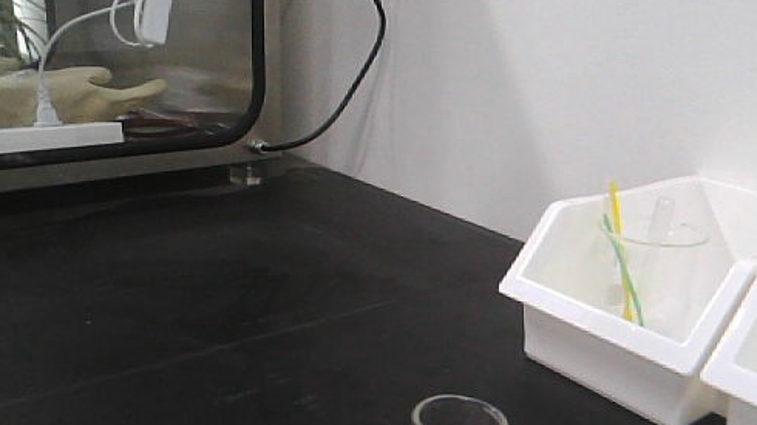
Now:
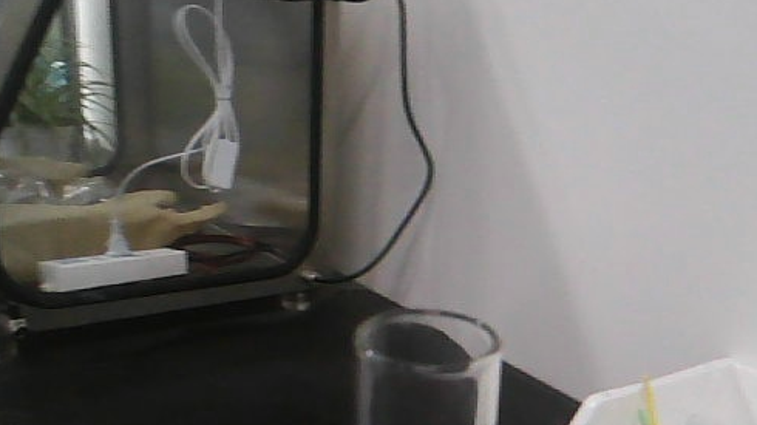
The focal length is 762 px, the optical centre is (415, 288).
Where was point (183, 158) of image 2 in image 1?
[111, 12]
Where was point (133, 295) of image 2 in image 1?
[65, 160]
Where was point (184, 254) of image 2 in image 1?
[120, 126]
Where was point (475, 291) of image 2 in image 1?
[432, 150]
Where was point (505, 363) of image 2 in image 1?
[470, 223]
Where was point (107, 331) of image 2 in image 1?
[41, 204]
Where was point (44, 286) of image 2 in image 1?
out of view
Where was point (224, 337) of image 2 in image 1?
[169, 207]
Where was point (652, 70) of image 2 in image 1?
out of view
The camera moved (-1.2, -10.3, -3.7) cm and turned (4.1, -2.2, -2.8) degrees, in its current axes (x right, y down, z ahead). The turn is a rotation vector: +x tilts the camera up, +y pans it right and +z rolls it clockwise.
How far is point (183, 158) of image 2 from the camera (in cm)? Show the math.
Same point in image 1: (111, 12)
Lens distortion: small
Corrected for the turn = (111, 12) rotated by (-4.1, 2.2, 2.8) degrees = (163, 62)
Parallax in y = 62 - 158 = -96 px
Pixels from centre = 62 - 288 = -226 px
Depth = (focal length * move down - pixels from centre * move ahead) / parallax = (762 * (-10.3) - (-226) * (-3.7)) / (-96) = (-7848.6 - 836.2) / (-96) = -8684.8 / (-96) = 90.5 cm
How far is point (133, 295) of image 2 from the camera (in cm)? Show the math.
Same point in image 1: (65, 160)
Lens distortion: small
Corrected for the turn = (65, 160) rotated by (-4.1, 2.2, 2.8) degrees = (108, 201)
Parallax in y = 201 - 295 = -94 px
Pixels from centre = 201 - 288 = -87 px
Depth = (focal length * move down - pixels from centre * move ahead) / parallax = (762 * (-10.3) - (-87) * (-3.7)) / (-94) = (-7848.6 - 321.9) / (-94) = -8170.5 / (-94) = 86.9 cm
